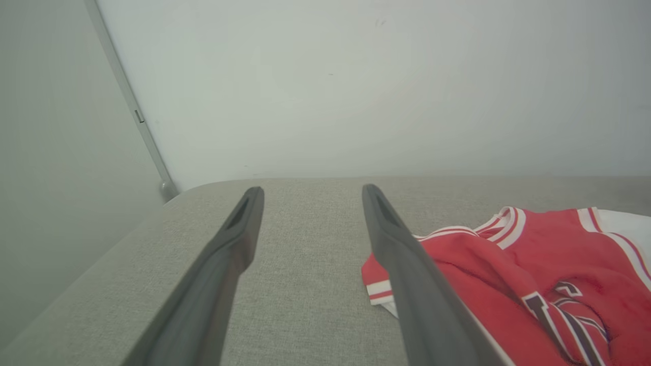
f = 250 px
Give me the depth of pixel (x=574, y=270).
197 millimeters

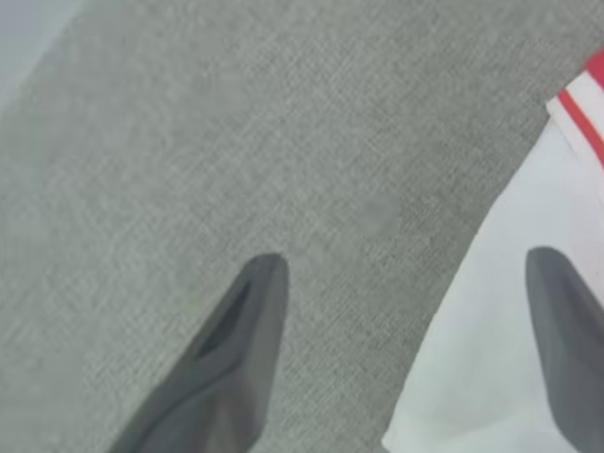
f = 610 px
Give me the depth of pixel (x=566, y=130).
176 millimeters

